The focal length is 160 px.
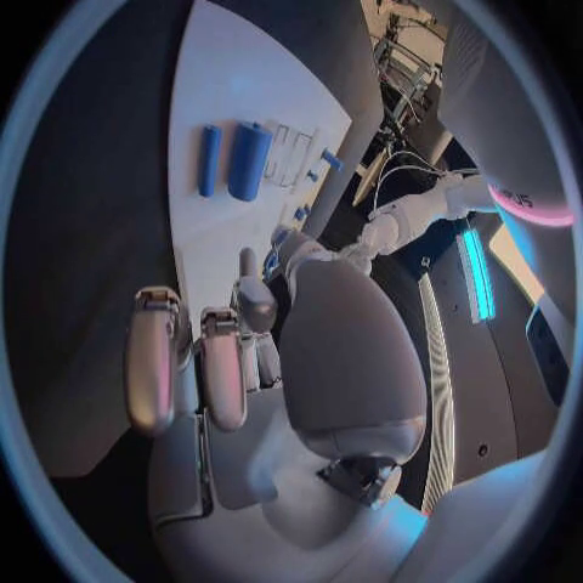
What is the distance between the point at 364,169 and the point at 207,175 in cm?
185.6

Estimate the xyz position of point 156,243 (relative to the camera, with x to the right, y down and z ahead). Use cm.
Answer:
(-12.3, -3.6, 12.2)

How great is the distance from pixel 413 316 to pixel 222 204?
284.7cm

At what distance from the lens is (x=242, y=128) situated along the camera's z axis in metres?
0.111

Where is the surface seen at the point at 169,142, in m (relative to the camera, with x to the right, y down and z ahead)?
(-0.084, -0.085, 0.080)

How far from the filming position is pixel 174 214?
0.120 metres

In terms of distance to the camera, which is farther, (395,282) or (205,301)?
(395,282)

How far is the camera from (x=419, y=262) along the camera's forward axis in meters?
2.645

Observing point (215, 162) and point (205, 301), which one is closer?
point (215, 162)

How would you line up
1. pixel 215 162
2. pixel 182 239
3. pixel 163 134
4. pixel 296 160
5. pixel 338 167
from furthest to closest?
pixel 338 167 > pixel 296 160 > pixel 182 239 > pixel 215 162 > pixel 163 134

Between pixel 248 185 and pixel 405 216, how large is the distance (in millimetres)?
436

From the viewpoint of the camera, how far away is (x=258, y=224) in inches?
10.10

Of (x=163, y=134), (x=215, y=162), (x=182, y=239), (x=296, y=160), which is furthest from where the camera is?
(x=296, y=160)

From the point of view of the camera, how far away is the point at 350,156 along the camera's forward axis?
17.78 inches

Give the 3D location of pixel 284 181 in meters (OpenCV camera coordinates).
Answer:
(-0.003, -0.125, 0.213)

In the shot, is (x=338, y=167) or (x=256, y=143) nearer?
(x=256, y=143)

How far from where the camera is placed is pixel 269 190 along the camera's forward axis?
22.4cm

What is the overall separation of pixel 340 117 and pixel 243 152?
25.5cm

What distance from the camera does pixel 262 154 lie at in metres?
0.127

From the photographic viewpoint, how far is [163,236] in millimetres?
125

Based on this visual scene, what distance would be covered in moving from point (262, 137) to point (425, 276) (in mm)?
3825

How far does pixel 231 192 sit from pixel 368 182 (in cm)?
202.3

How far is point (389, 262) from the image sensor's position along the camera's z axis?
8.202ft
